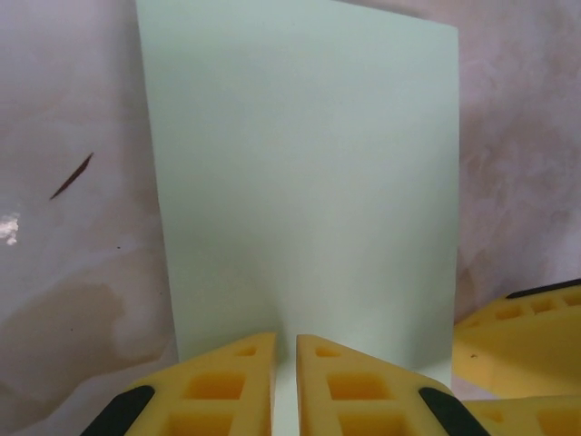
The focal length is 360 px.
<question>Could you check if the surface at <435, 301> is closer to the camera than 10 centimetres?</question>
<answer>no</answer>
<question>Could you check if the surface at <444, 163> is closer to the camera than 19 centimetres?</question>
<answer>yes</answer>
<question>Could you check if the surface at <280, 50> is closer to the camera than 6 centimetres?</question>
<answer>no</answer>
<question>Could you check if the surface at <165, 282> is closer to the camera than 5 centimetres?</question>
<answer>no</answer>
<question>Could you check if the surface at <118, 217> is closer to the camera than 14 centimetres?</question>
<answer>yes</answer>
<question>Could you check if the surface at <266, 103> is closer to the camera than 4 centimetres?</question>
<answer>no</answer>
